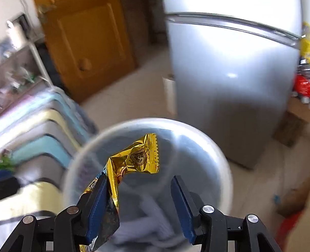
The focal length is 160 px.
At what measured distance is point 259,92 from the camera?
1.389 ft

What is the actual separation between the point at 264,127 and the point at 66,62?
4.472ft

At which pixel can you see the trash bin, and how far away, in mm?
[224, 163], 198 mm

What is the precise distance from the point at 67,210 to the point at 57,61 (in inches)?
51.76

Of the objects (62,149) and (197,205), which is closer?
(197,205)

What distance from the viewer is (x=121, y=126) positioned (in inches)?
11.15

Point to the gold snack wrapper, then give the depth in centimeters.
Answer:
(132,163), 12.5 centimeters

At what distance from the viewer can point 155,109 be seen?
1.10 metres

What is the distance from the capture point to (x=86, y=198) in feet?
0.26

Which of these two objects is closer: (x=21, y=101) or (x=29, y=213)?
(x=29, y=213)

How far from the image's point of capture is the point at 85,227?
0.186 feet

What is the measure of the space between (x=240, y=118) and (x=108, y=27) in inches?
52.38

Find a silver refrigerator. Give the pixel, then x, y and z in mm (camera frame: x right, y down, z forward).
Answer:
[229,71], at (253, -186, 465)

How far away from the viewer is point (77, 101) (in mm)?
1275

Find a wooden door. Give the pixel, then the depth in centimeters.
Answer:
(89, 33), 110.0 centimeters

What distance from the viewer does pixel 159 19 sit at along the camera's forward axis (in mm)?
2674

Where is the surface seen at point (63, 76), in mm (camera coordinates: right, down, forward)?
(-740, -428, 1096)

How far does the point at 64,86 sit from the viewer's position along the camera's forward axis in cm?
116.1

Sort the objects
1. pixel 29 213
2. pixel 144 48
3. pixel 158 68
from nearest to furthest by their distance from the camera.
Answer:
pixel 29 213
pixel 158 68
pixel 144 48

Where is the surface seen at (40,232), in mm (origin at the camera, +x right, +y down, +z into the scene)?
(-55, 51, 48)

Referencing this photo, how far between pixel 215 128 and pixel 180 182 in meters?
0.61
